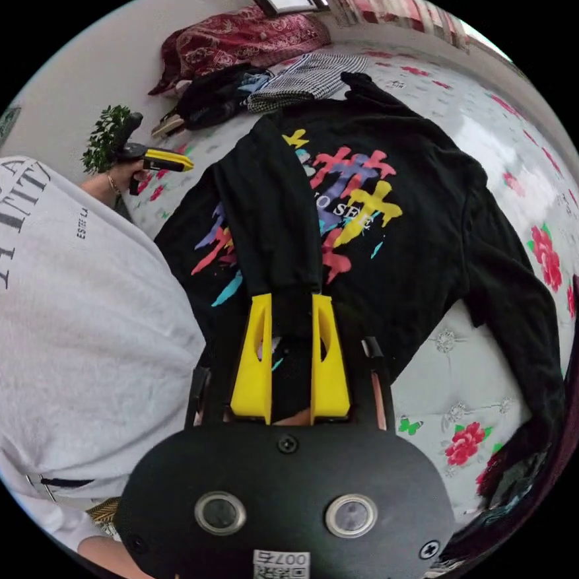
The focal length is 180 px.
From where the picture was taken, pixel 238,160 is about 386 mm away.
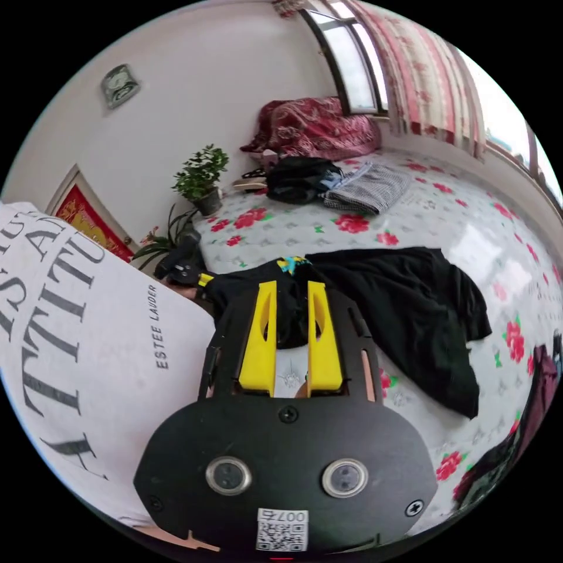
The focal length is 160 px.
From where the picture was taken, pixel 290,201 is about 838 mm away.
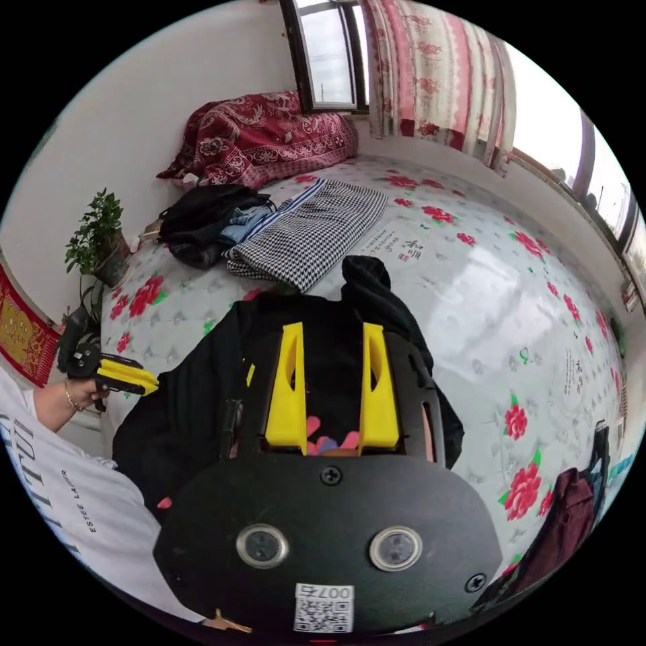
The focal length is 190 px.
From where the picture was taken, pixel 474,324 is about 373 mm away.
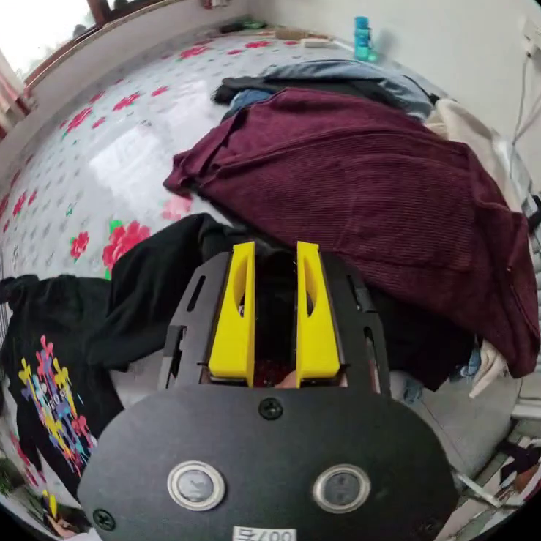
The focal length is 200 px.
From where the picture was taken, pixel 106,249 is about 419 mm away.
